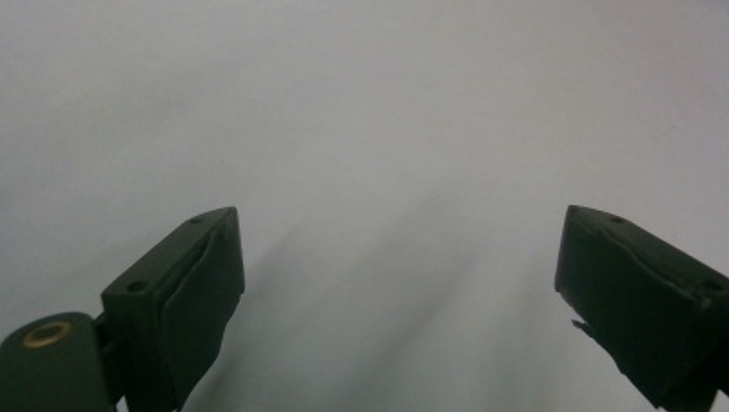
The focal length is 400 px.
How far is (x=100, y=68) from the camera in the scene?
5.36 inches

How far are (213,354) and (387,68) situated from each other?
0.127 metres

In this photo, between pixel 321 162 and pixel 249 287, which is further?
pixel 321 162

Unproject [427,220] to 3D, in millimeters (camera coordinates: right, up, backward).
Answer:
(22, -5, -138)

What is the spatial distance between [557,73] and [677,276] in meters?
0.138

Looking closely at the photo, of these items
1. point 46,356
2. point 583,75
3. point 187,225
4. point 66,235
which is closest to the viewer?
point 46,356

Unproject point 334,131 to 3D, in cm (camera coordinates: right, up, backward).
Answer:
(-1.1, 2.7, -14.5)

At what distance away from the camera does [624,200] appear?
0.159m

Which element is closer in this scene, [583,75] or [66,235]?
[66,235]

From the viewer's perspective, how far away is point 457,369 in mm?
121

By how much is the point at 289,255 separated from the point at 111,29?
108 mm

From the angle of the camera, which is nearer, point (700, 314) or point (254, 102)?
point (700, 314)

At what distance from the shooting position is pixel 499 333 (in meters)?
0.128

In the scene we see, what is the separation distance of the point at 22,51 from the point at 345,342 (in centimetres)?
14.6

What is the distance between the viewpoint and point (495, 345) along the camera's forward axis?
0.415 ft

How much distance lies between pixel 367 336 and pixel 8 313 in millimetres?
98

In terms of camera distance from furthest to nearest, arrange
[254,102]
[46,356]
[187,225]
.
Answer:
[254,102] > [187,225] > [46,356]

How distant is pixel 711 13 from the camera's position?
0.728 ft

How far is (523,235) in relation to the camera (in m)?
0.144

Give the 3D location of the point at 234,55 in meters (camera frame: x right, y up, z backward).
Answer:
(-0.050, 0.057, -0.149)

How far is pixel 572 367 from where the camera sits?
0.129 meters

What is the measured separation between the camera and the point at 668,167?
170mm

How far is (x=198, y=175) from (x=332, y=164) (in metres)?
0.045
